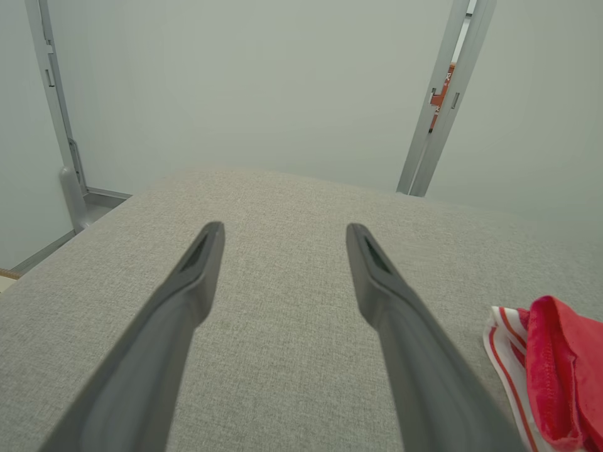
Tell me the distance from the camera to pixel <495, 252>.
=> Close to 37.9cm.
Kindly provide the distance between pixel <117, 184> and pixel <56, 196>.
=> Somewhere around 28.2cm.
Straight-line distance, pixel <492, 199> to pixel <366, 176>?
=> Around 32.2cm, point to point.
Give me the range from the camera to pixel <366, 176>.
=> Pixel <366, 176> sits about 83.4cm away.
Where along the depth axis is pixel <37, 131>, counting from the camera?
=> I'd estimate 58.7cm.
Which is farther from the spot the photo was taken from, pixel <56, 196> or pixel <117, 184>?
=> The more distant is pixel <117, 184>.
What is the true 3D distance from pixel <495, 252> to pixel <37, 131>?
=> Somewhere around 84.9cm.
